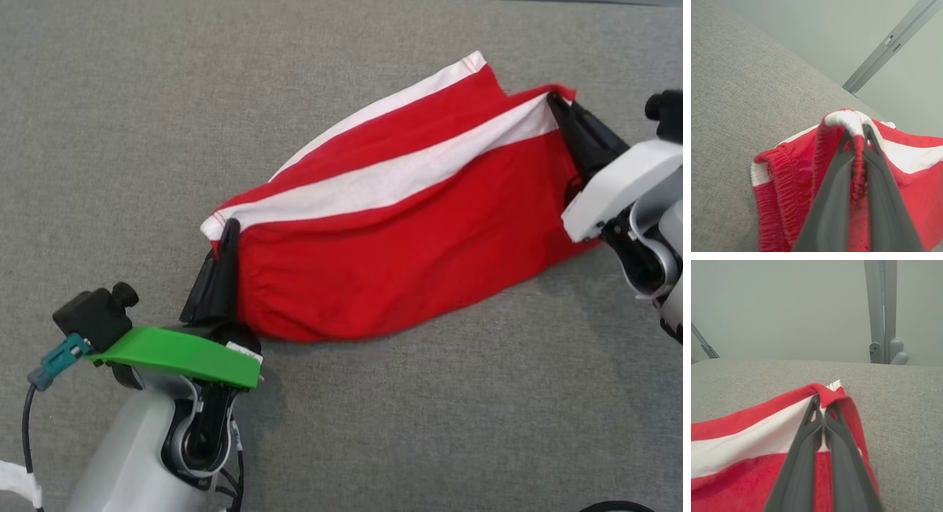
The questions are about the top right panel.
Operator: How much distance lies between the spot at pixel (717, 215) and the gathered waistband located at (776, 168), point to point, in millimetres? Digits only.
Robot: 49
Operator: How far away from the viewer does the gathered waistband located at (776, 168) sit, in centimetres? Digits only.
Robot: 15.7
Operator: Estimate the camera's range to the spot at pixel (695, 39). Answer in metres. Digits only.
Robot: 0.214
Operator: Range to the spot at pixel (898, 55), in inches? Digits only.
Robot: 23.1
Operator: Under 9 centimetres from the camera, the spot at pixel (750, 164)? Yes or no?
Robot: No
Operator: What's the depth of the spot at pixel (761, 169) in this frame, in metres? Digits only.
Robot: 0.162
